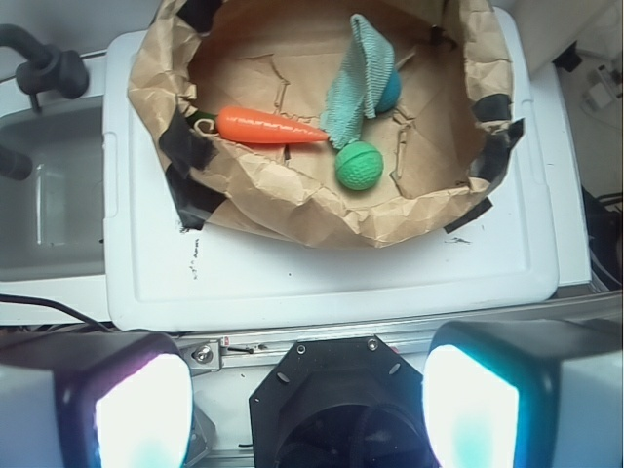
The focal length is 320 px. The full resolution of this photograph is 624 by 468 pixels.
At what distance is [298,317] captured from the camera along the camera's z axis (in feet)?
0.918

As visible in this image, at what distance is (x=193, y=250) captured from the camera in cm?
28.7

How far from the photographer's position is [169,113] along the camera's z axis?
20.3 centimetres

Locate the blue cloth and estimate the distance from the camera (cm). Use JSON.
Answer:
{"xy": [359, 80], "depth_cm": 25.6}

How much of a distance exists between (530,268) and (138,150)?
37.6cm

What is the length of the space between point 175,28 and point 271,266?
0.194 metres

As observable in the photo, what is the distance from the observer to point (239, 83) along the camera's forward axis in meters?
0.303

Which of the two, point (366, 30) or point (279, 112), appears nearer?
point (366, 30)

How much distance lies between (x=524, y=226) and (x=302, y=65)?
256 millimetres

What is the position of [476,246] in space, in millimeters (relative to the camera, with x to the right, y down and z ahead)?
(162, 7, 284)

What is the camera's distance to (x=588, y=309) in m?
0.274

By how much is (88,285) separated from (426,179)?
33.1cm

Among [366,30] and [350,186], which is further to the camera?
[350,186]

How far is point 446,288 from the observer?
11.01 inches

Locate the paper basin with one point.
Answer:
(292, 205)

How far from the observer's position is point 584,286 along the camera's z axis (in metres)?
0.281

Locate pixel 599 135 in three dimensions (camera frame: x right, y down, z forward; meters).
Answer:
(0.303, -0.104, 0.289)

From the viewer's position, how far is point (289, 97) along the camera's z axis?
0.302 meters
